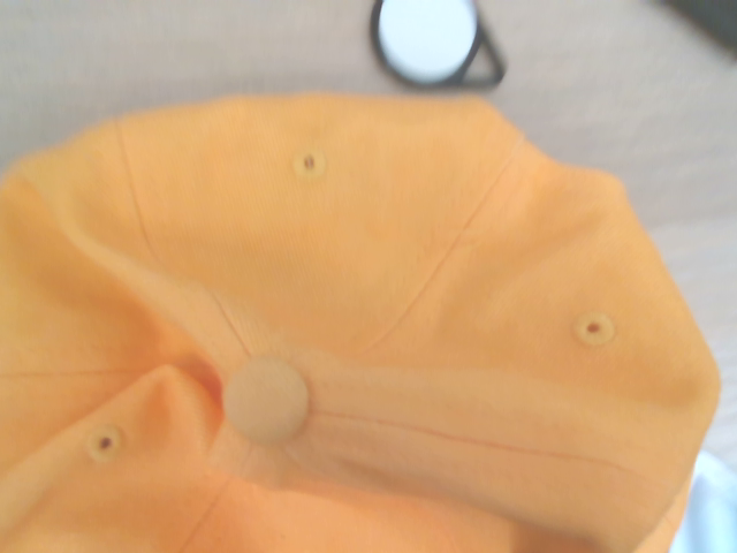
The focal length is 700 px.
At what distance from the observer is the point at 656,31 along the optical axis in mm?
231

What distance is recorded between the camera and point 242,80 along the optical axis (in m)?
0.207

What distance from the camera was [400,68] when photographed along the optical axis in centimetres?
21.7

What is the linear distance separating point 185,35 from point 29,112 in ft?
0.161

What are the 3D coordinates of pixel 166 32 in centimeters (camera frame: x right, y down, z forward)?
(-5.9, -6.9, 20.5)

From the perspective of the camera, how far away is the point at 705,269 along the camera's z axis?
0.235 meters

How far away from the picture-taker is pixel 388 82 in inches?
8.56

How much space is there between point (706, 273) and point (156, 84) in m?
0.185

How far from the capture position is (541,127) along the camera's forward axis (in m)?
0.222

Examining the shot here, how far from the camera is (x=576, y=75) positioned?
0.224 metres

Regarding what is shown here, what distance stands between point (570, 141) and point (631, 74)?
0.100 feet

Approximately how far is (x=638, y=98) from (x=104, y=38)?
0.165 m

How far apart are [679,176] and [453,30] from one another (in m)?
0.089

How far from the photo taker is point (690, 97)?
232 millimetres

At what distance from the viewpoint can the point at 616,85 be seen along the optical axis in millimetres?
226

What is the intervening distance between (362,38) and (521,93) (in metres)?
0.053

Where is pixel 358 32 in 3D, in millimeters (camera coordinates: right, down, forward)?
(-3, -73, 216)

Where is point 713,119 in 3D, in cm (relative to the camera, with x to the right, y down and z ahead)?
(11.4, -5.0, 23.5)
